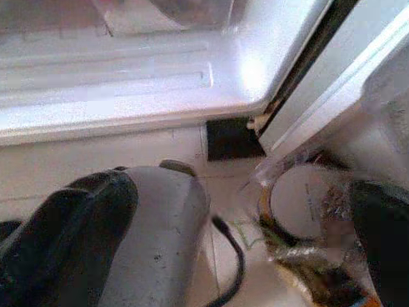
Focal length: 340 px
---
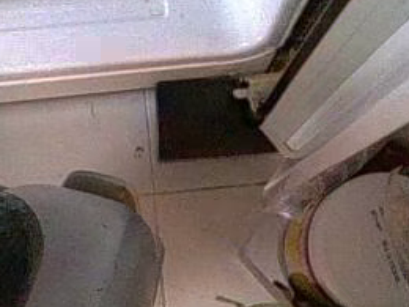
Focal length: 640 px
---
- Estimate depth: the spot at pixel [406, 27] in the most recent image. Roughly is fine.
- Depth: 211 mm.
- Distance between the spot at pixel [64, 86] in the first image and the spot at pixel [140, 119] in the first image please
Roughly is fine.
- roughly 94 mm
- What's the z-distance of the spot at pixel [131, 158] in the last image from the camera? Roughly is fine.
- The spot at pixel [131, 158] in the last image sits about 505 mm away.
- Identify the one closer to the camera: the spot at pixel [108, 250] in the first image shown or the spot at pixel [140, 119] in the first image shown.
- The closer one is the spot at pixel [108, 250] in the first image shown.
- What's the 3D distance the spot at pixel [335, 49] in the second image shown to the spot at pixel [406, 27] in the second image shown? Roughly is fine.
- Just about 72 mm.
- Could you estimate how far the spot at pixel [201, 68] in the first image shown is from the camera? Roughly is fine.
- That's 391 mm.
